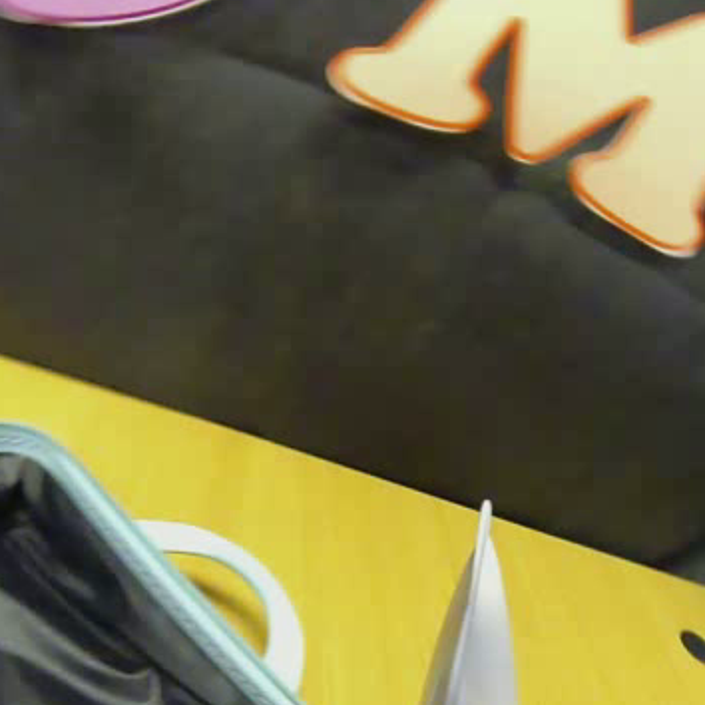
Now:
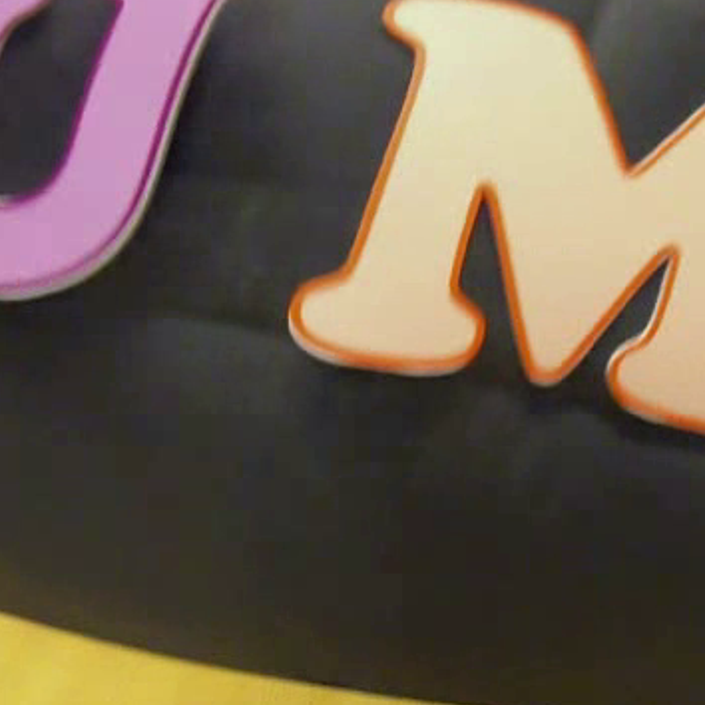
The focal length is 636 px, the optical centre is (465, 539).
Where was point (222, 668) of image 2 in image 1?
[137, 406]
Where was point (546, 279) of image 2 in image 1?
[543, 92]
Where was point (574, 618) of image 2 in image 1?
[490, 394]
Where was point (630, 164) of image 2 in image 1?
[631, 35]
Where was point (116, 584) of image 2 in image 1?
[61, 304]
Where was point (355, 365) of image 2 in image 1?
[375, 110]
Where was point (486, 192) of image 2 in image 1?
[517, 24]
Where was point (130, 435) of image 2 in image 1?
[140, 151]
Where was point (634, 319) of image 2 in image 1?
[603, 139]
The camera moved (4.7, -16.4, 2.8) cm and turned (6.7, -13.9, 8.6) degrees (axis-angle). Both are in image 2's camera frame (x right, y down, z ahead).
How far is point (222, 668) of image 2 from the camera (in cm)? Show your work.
Match in image 1: (137, 406)
Lens distortion: too large to triangulate
Depth by eye ≈ 52.2 cm
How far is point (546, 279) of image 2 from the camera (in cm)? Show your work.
Match in image 1: (543, 92)
Lens distortion: too large to triangulate
Depth by eye ≈ 35.8 cm
